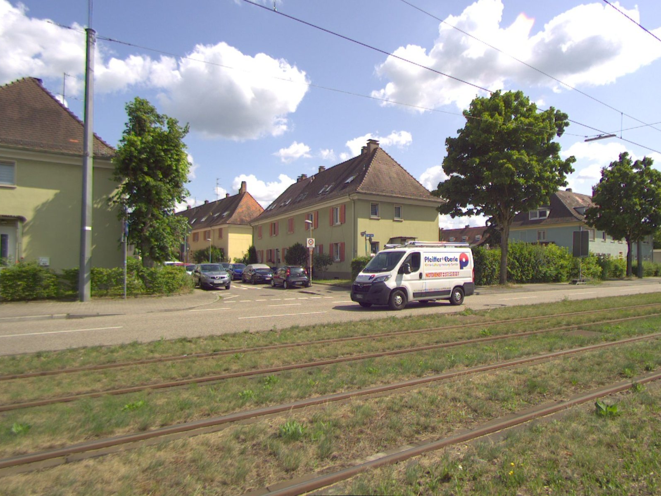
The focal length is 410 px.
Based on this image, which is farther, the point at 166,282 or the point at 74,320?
the point at 166,282

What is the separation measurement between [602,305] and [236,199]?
5342cm

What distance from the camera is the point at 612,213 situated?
3715cm

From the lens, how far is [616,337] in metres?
7.92

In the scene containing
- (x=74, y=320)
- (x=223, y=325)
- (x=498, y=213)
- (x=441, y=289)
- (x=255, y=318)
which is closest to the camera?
(x=223, y=325)

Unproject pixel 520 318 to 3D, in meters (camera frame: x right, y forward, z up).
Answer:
(5.11, 10.64, -1.81)

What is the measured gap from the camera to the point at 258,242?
1927 inches

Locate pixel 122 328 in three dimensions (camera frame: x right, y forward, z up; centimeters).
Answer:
(-525, 1064, -197)

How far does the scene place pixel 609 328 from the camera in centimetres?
854

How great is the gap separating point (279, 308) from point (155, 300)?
606cm

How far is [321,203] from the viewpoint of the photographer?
1367 inches

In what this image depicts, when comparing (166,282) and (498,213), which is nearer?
(166,282)

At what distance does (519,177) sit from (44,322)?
2403 centimetres

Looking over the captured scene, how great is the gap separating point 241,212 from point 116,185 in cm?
3754

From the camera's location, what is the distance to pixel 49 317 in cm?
1317

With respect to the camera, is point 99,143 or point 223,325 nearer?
point 223,325

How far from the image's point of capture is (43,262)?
2001 centimetres

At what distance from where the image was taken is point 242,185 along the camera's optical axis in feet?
205

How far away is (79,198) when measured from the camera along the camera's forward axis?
2085 centimetres

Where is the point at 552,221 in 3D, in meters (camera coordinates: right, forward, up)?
(27.48, 48.83, 3.10)

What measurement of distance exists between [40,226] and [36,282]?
4777 mm

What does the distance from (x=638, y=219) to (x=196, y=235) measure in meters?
58.1

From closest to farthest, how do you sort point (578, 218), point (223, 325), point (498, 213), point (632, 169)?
point (223, 325) < point (498, 213) < point (632, 169) < point (578, 218)
